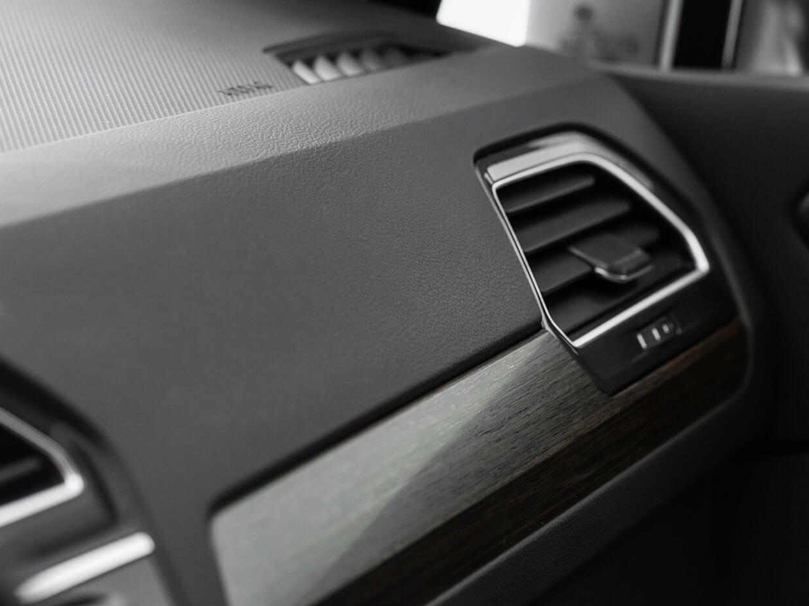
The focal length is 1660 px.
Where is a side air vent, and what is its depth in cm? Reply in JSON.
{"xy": [605, 255], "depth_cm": 73.3}
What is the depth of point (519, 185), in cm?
72.6
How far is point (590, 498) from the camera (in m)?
0.692
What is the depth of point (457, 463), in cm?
63.1
